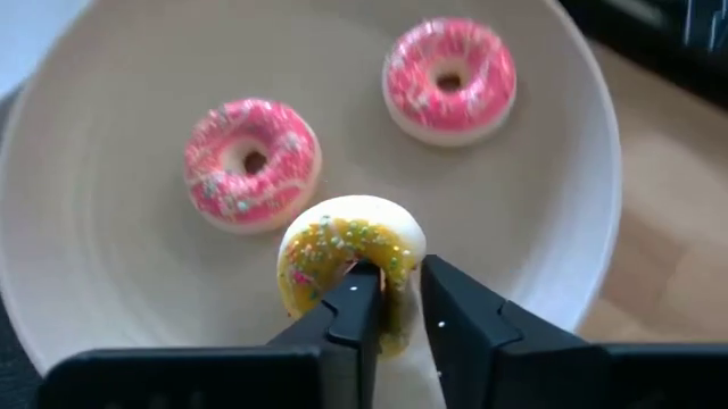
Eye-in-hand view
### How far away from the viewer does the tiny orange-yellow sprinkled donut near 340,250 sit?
~0.099 m.

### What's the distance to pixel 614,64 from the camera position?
~0.152 m.

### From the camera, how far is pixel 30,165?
~0.123 m.

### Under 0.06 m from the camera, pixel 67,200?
No.

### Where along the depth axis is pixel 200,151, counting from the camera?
~0.127 m.

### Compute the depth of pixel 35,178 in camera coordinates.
~0.123 m.

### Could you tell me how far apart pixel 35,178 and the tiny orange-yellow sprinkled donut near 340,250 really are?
~0.109 m.

